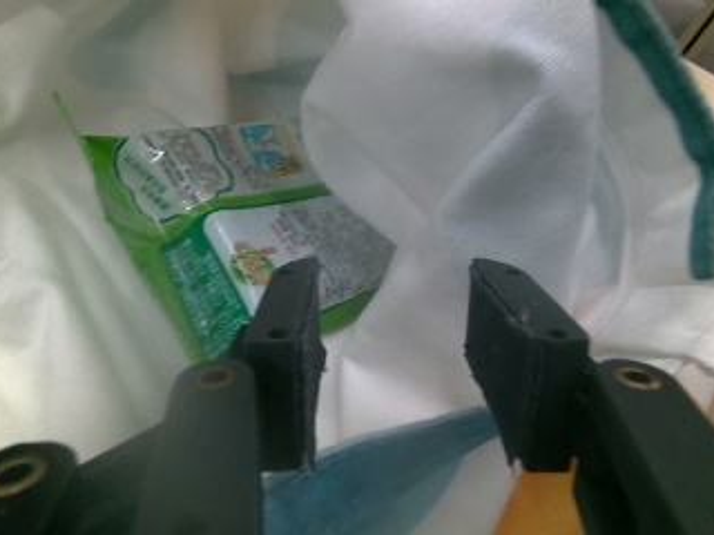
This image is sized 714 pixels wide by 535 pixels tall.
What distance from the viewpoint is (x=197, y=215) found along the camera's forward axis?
174 mm

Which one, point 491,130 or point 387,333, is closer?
point 491,130

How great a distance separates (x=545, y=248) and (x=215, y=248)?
108mm

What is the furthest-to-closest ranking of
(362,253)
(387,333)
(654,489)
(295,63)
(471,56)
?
(295,63) → (362,253) → (387,333) → (471,56) → (654,489)

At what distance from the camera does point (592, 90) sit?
3.95 inches

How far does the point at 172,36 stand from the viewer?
0.218 m

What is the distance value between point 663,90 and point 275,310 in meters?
0.121

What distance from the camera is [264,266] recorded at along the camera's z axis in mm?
171

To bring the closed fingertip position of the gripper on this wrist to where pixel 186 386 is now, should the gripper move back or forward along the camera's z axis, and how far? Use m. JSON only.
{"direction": "back", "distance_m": 0.048}

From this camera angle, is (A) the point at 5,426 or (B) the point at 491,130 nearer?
(B) the point at 491,130

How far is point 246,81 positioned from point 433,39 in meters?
0.134

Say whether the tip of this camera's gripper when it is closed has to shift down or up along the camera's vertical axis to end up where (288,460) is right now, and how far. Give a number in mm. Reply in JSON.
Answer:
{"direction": "down", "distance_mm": 24}

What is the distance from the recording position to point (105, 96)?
8.72 inches

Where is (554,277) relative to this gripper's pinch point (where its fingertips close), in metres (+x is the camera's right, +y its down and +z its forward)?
(0.042, -0.004, 0.010)

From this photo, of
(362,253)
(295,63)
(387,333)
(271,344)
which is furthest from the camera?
(295,63)

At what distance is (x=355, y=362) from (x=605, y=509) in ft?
0.367

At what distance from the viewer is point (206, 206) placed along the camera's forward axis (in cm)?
17.6

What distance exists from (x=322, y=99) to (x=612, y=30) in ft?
0.295

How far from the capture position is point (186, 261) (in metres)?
0.168

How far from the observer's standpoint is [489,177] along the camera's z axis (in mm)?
122

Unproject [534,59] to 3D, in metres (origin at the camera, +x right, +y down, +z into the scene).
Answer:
(0.037, -0.043, 0.100)

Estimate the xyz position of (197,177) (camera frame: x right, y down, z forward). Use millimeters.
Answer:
(-60, -34, 182)

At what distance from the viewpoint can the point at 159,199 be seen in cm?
17.7

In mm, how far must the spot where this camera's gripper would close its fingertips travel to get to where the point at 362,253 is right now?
83

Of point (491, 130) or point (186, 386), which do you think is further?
point (491, 130)

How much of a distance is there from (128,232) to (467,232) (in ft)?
0.391

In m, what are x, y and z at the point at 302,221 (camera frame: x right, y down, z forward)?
(-0.022, -0.018, 0.192)
